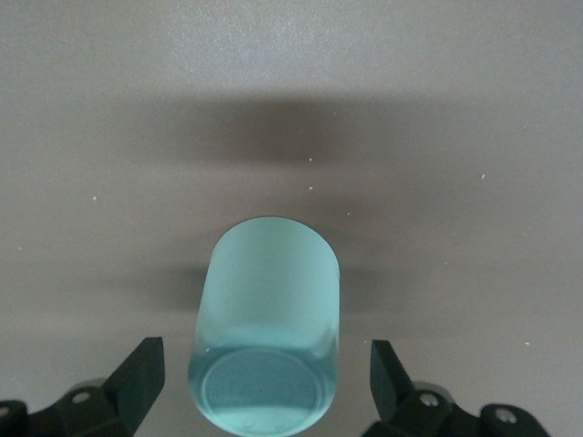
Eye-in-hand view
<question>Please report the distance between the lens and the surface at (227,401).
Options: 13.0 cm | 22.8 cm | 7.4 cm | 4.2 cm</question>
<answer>13.0 cm</answer>
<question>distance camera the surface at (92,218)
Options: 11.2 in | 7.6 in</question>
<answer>7.6 in</answer>
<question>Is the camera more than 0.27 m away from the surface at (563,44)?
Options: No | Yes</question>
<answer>No</answer>
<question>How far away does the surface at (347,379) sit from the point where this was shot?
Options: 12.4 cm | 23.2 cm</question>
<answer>23.2 cm</answer>
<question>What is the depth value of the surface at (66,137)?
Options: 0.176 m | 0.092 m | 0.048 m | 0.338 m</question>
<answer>0.176 m</answer>
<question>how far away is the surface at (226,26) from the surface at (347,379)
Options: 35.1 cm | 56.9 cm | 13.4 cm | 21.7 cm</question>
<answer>21.7 cm</answer>
